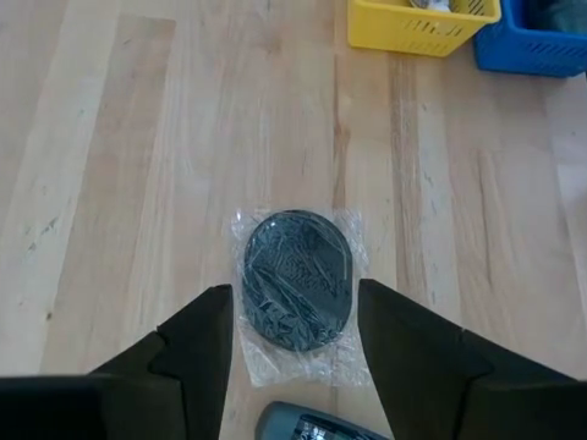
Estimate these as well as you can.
Moving straight along its axis, the tool tip reaches the level of the yellow basket at 390,26 after 25 centimetres.
For a straight-on approach to the yellow basket at 390,26, shift the end effector 9 centimetres to the right and 10 centimetres up.
For the TCP to aim directly at the blue basket at 517,49, the required in-plane correction is 20 centimetres to the right and 8 centimetres up.
